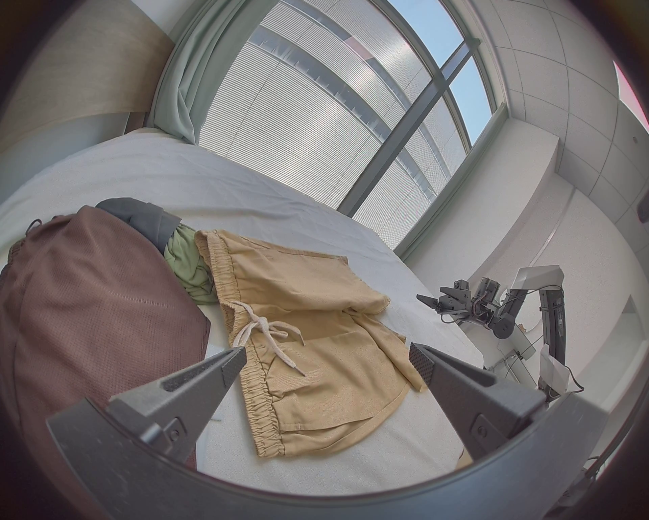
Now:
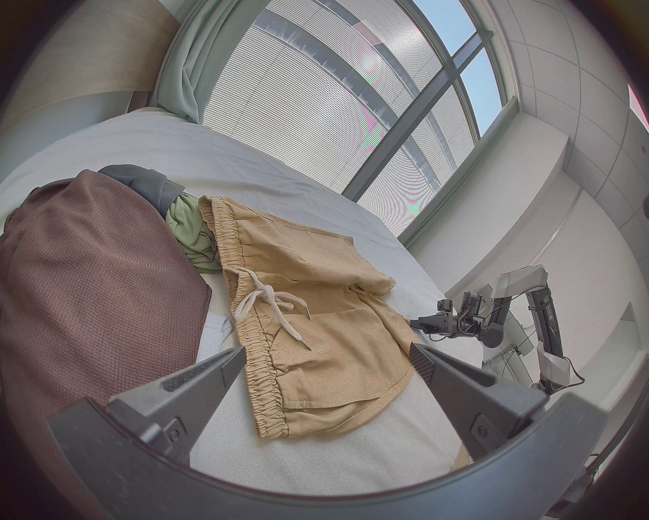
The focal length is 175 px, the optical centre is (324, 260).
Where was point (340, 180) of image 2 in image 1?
[336, 193]
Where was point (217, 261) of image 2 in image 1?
[214, 294]
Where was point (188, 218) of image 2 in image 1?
[185, 253]
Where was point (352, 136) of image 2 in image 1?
[345, 153]
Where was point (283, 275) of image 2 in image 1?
[277, 305]
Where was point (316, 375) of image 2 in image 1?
[310, 399]
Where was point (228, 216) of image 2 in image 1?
[223, 251]
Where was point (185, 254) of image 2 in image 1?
[184, 289]
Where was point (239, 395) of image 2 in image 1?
[239, 419]
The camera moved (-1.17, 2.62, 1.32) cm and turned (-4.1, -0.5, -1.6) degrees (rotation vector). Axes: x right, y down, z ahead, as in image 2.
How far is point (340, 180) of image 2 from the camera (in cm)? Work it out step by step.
Same point in image 1: (336, 193)
Lens distortion: small
Without the rotation = (336, 193) rotated by (4.1, 0.5, 1.6) degrees = (340, 179)
Disparity in y = 179 - 180 = -1 px, too small to triangulate
Estimated depth ≈ 143.5 cm
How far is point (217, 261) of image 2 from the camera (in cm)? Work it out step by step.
Same point in image 1: (214, 294)
Lens distortion: too large to triangulate
Estimated depth ≈ 21.5 cm
